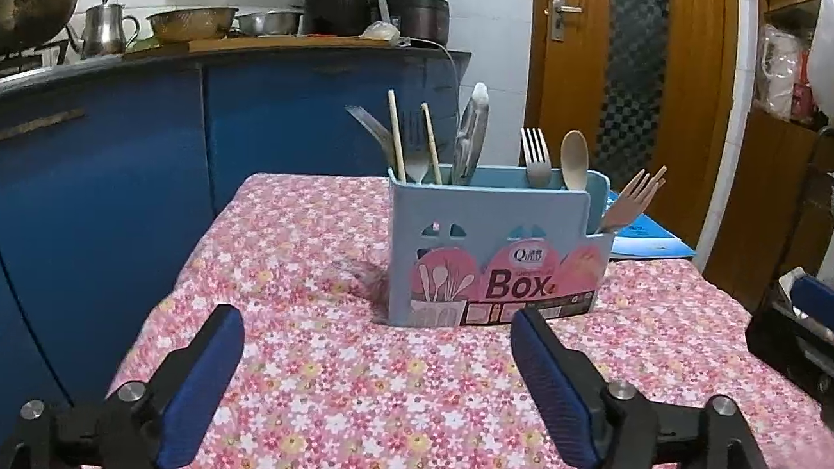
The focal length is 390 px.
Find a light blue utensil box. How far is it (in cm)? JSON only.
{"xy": [490, 248], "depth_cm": 27.3}
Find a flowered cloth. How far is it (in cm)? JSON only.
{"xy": [362, 447], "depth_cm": 19.0}
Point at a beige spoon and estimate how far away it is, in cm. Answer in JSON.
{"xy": [572, 147], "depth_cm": 31.1}
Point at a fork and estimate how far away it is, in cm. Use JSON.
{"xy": [537, 156], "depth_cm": 32.6}
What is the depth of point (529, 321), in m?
0.102
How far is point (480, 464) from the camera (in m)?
0.178
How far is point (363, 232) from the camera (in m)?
0.431
